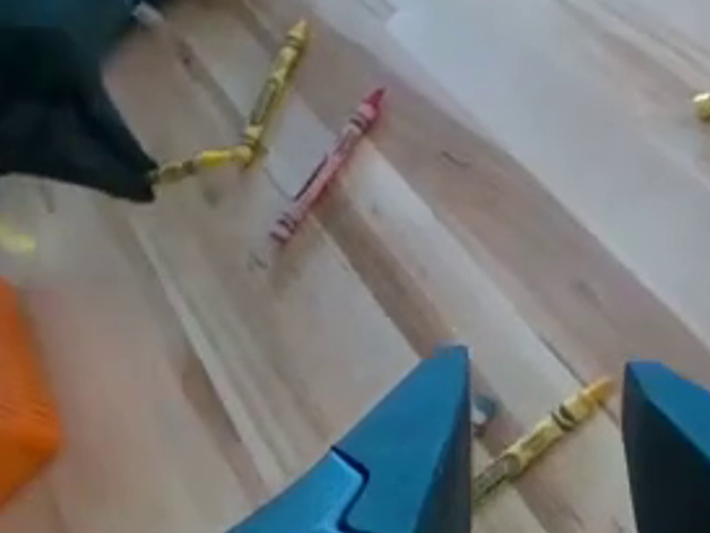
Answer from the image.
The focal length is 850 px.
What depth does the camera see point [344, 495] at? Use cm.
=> 6.9
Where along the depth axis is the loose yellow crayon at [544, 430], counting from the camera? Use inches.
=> 12.2
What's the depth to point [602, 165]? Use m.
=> 0.340
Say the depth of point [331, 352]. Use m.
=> 0.384
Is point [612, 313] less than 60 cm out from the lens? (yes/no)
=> Yes
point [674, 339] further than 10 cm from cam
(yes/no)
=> Yes
